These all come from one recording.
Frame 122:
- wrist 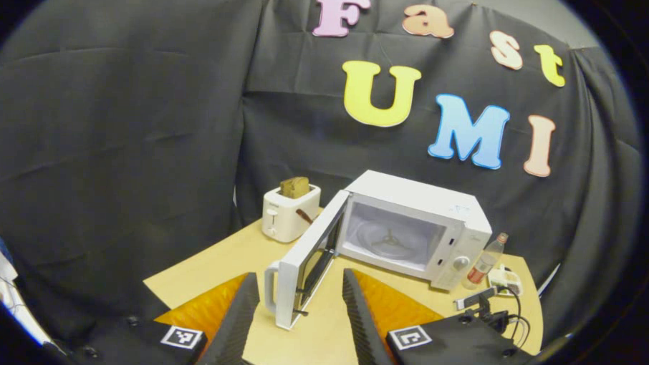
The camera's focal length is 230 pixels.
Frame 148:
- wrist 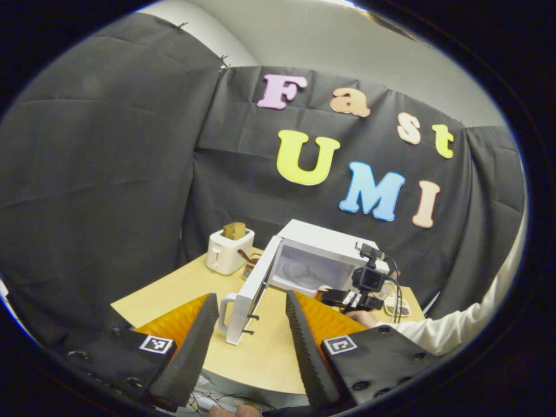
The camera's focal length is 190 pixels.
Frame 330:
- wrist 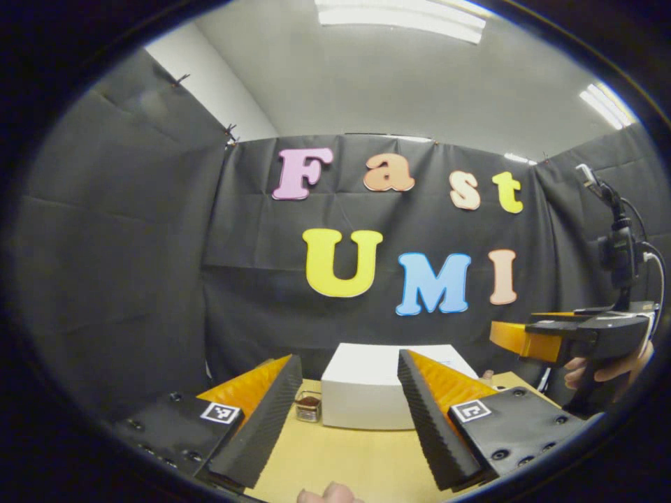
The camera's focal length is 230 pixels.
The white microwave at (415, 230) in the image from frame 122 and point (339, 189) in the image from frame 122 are 464 mm apart.
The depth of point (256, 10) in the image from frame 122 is 878 mm.
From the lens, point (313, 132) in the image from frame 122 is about 1052 mm away.
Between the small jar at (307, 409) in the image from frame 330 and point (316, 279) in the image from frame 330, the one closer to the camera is the small jar at (307, 409) in the image from frame 330.
